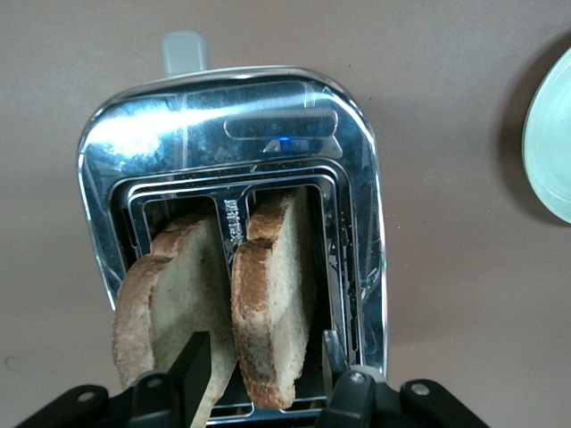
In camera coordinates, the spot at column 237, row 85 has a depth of 15.2 cm.
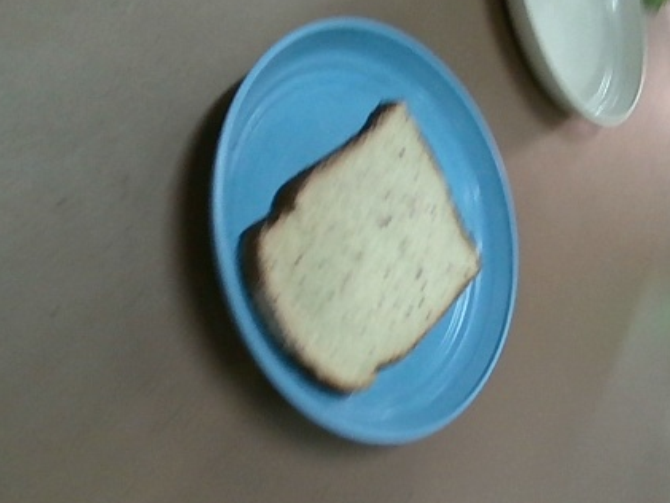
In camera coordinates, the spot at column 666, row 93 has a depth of 64.0 cm.
